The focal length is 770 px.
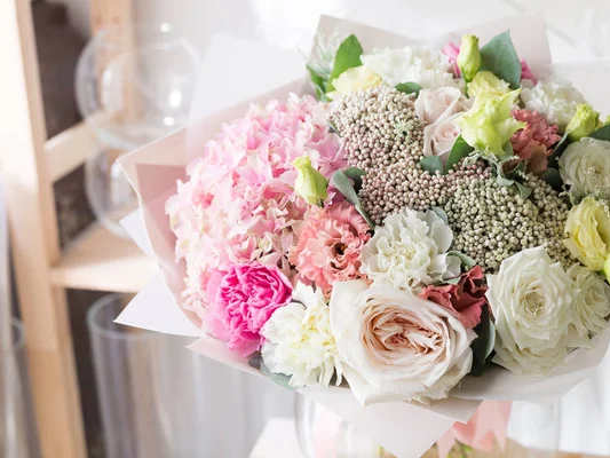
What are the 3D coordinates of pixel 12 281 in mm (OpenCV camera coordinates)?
(-520, 92, 1367)

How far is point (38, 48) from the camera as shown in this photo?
4.10 feet

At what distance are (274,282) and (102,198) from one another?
29.8 inches

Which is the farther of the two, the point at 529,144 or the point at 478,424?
the point at 478,424

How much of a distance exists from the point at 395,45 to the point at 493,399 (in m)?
0.37

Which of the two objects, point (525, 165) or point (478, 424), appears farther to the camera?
point (478, 424)

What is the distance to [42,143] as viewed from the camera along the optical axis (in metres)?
1.14

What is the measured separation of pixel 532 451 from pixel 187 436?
737mm

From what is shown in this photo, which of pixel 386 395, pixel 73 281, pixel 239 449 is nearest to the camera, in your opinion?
pixel 386 395

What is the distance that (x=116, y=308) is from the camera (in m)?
1.37

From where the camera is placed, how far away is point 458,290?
0.55 m

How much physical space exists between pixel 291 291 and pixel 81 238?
0.80m

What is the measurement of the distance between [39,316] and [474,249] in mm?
838

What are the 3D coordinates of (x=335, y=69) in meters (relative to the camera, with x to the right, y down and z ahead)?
(0.03, -0.15, 0.70)

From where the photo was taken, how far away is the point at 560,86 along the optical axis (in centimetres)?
66

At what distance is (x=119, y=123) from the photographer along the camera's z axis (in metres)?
1.28

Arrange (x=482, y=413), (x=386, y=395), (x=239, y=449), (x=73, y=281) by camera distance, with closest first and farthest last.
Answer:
(x=386, y=395), (x=482, y=413), (x=73, y=281), (x=239, y=449)

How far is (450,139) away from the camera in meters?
0.59

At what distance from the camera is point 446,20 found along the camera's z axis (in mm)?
1176

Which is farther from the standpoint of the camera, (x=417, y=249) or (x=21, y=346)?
(x=21, y=346)

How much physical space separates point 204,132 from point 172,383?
669mm

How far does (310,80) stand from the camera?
744 mm

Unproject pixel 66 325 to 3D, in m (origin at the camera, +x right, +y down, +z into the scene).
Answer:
(-0.38, 0.15, 1.23)
